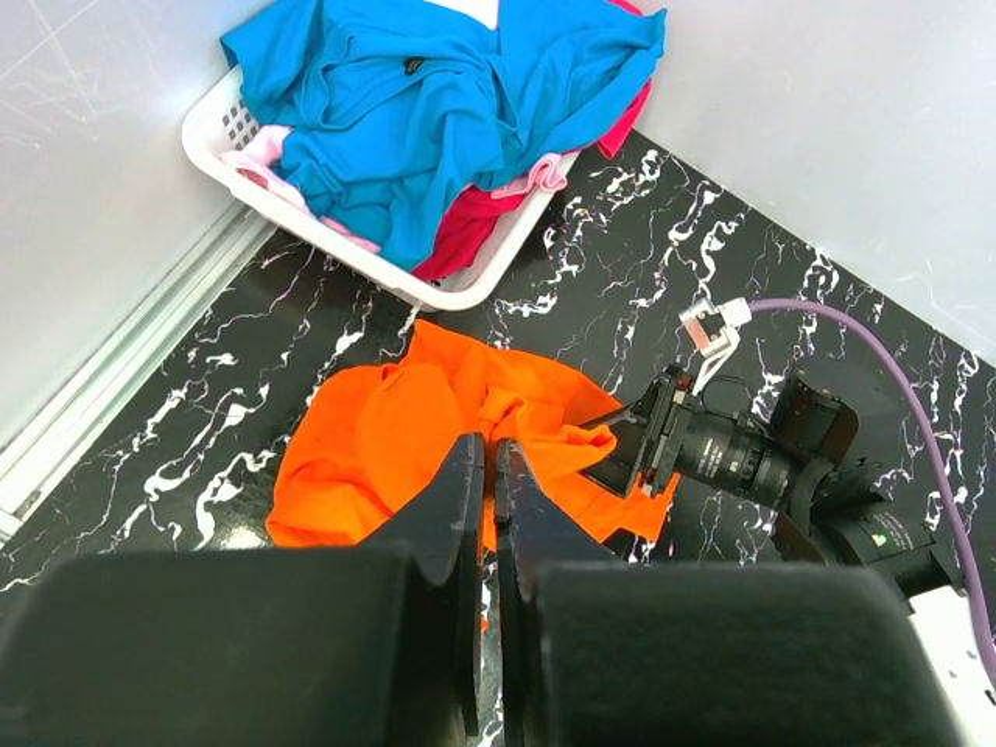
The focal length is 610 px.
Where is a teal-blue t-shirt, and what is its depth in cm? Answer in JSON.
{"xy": [422, 94], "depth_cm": 44.0}
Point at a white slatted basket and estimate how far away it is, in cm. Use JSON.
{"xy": [408, 284], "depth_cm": 44.9}
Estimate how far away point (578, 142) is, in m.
0.504
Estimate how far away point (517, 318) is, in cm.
58.3
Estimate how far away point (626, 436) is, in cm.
46.3
